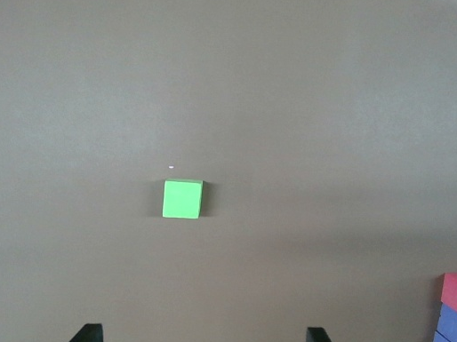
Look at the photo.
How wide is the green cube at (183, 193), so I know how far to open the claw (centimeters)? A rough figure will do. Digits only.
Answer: 6
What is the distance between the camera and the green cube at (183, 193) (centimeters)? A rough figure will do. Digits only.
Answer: 57
